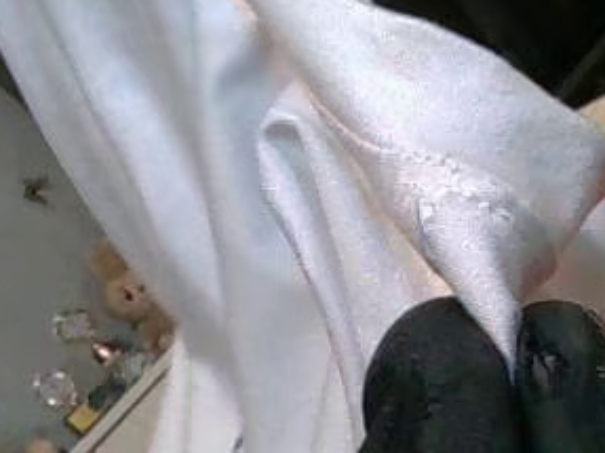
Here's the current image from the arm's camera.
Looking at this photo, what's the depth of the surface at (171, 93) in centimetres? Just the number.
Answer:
19.9
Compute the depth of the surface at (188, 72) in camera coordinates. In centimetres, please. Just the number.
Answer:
18.9
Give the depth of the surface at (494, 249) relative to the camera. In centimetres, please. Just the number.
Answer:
9.1
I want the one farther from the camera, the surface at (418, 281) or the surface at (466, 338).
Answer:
surface at (418, 281)
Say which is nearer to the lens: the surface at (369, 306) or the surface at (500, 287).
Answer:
surface at (500, 287)
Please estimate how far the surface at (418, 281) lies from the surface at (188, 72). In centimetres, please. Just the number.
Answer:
10.3
